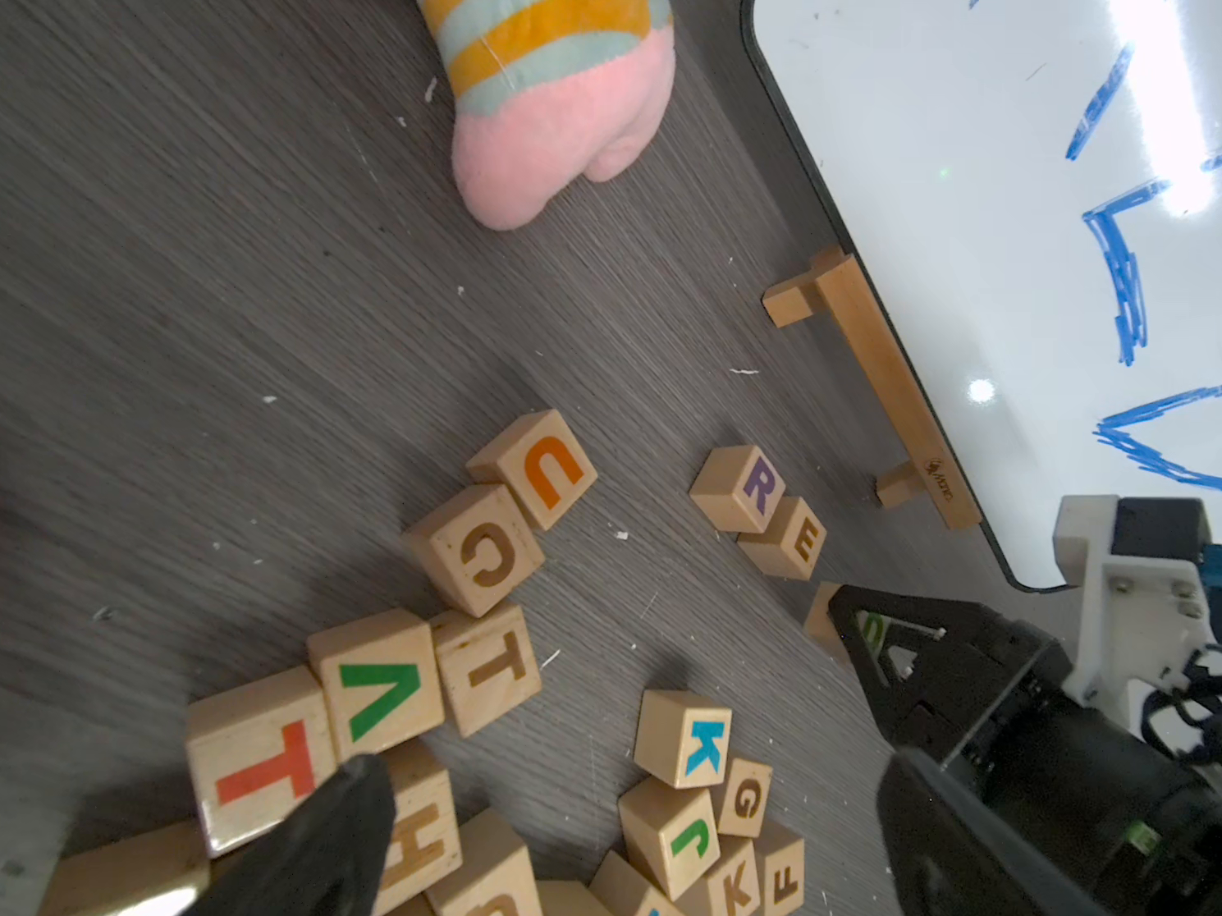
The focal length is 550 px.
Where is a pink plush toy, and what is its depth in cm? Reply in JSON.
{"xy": [559, 70], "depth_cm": 15.8}
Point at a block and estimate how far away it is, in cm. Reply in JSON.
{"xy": [258, 744], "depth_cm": 13.6}
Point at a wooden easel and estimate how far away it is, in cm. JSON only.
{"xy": [833, 289], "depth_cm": 27.0}
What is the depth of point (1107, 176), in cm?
24.0
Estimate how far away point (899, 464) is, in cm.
41.0
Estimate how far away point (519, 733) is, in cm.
20.9
